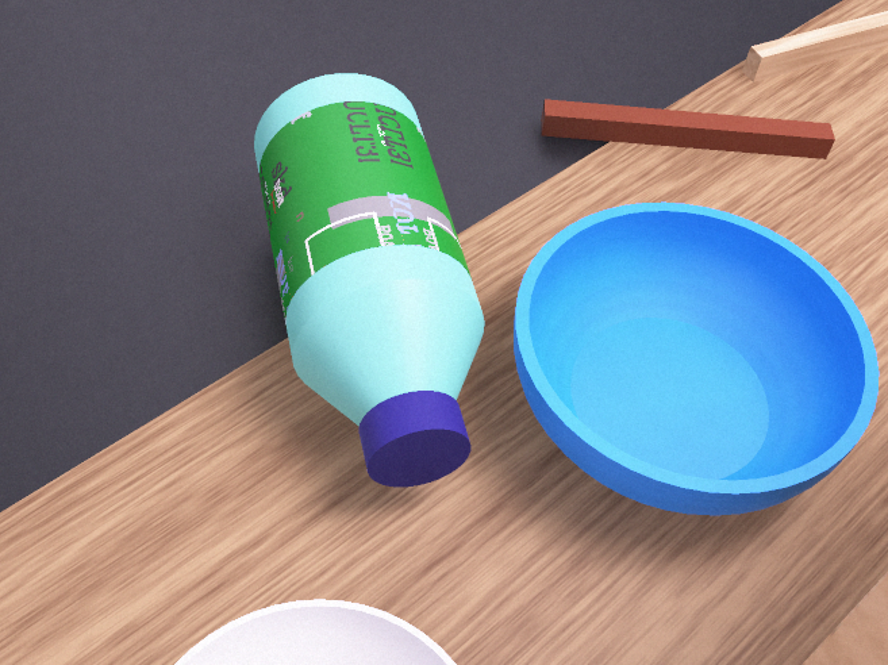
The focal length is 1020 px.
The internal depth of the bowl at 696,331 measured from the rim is 0.035 meters.
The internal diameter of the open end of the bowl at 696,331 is 0.104 meters.
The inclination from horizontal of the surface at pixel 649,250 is 68°.
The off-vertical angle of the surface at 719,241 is 8°.
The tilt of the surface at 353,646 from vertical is 34°.
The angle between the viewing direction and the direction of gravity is 38°.
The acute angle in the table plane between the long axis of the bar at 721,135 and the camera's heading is 87°.
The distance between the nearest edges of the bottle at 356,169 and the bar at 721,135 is 0.066 meters.
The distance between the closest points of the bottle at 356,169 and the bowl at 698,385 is 0.009 meters.
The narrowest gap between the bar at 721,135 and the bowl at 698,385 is 0.078 meters.
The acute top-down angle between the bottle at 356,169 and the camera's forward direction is 18°.
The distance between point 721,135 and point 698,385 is 0.129 meters.
